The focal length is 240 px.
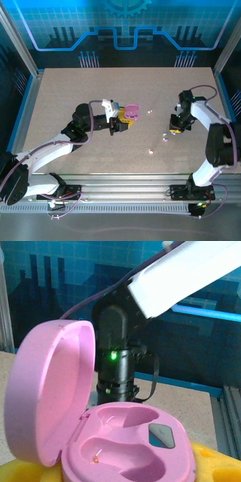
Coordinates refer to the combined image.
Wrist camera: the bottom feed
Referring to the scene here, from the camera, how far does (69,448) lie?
0.074m

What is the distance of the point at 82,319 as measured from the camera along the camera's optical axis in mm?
721

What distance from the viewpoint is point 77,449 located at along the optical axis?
0.072 m

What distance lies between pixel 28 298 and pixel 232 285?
58.5cm

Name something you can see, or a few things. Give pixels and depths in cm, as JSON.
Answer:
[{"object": "pink charging case", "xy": [131, 458], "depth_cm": 7.4}]

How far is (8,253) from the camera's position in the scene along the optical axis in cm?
69.0

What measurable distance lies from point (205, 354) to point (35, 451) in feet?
2.170

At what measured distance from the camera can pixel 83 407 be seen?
10.1 centimetres

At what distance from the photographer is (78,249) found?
25.04 inches

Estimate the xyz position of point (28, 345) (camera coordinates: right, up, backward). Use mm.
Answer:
(-25, 4, -63)

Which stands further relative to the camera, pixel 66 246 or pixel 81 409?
pixel 66 246

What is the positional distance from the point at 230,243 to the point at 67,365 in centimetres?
24.5

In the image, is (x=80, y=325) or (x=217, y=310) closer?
(x=80, y=325)

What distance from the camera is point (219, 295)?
0.594 metres

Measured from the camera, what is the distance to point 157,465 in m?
0.070

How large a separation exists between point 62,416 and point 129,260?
598mm

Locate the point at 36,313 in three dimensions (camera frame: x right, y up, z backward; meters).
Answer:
(-0.266, 0.153, -0.752)

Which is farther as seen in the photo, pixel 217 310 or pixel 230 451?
pixel 217 310
